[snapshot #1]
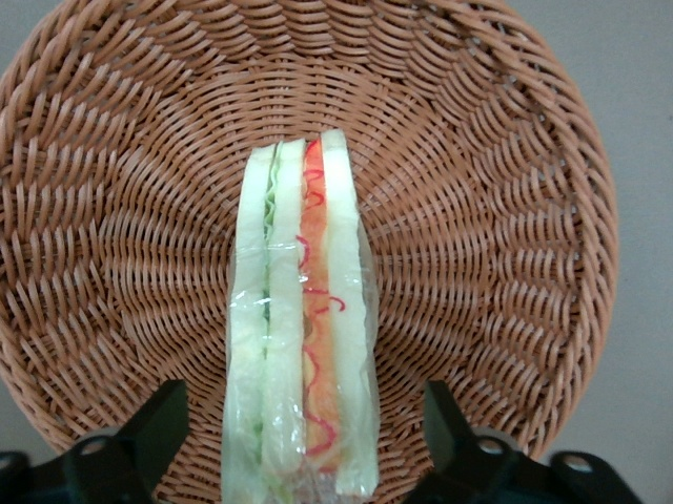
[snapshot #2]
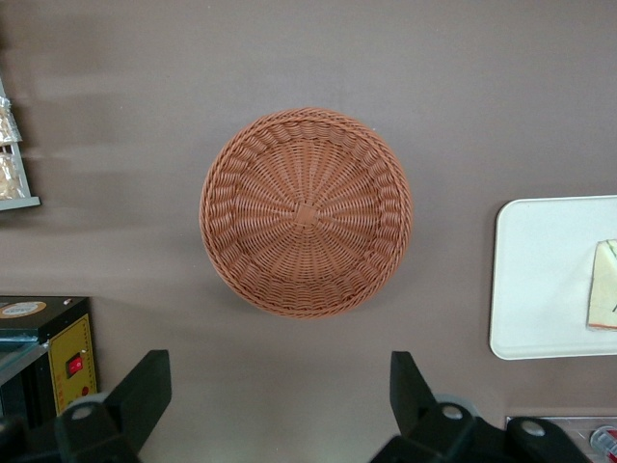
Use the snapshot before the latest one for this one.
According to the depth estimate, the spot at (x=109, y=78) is 187 millimetres from the camera.
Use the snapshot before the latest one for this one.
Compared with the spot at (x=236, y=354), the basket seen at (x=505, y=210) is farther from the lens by 73 millimetres.
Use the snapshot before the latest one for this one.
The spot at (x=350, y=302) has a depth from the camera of 140 millimetres.
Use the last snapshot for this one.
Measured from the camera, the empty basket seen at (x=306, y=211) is 555 millimetres away.
